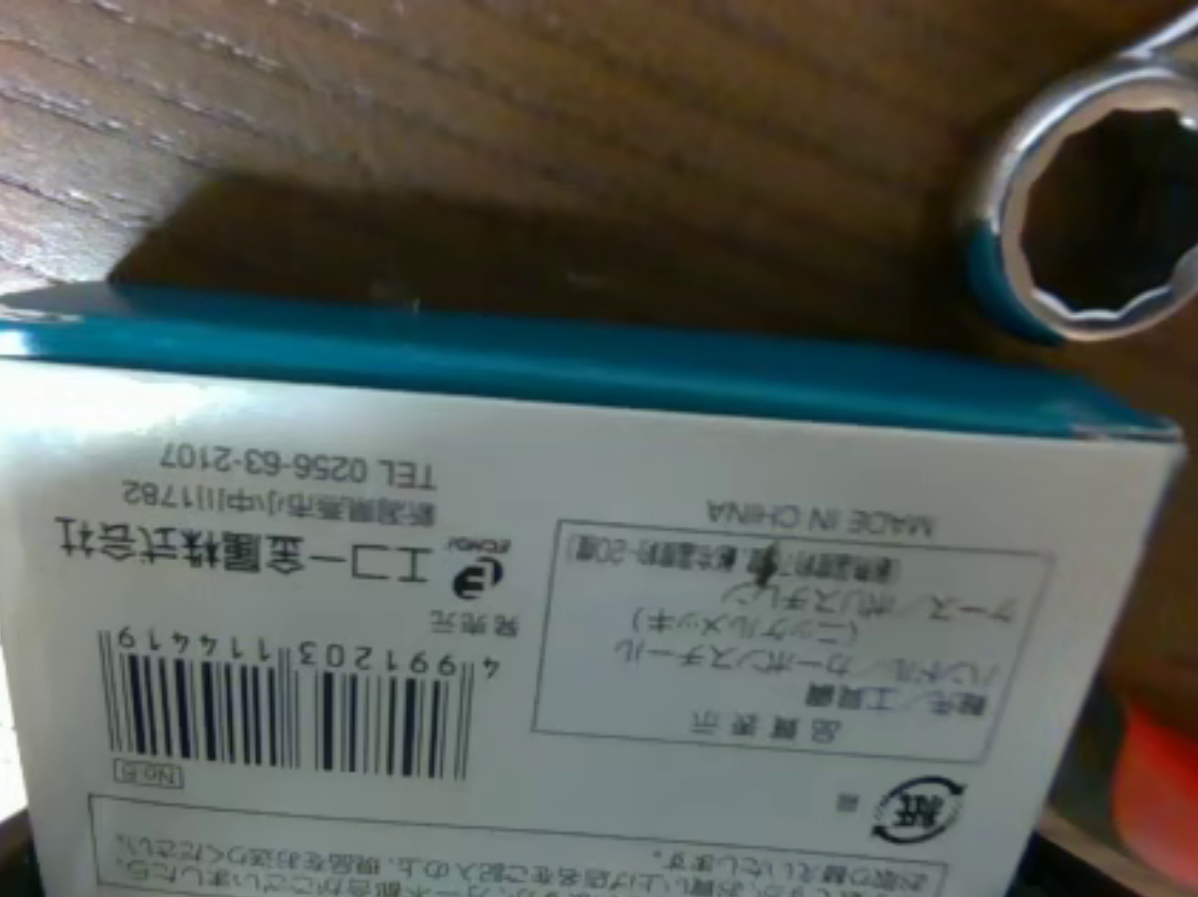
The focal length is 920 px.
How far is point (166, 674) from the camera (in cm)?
6.3
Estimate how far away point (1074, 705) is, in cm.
6.2
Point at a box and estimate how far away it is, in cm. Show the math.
Pixel: (554, 634)
Endpoints: (7, 651), (1092, 671)
Size in the image = √((1092 - 7)² + (671 - 651)²) = 1085 px
Real size ≈ 7.4 cm
Distance = focal length × real size / size in the image = 920 × 7.4 / 1085 = 6.3 cm
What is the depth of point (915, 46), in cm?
6.7
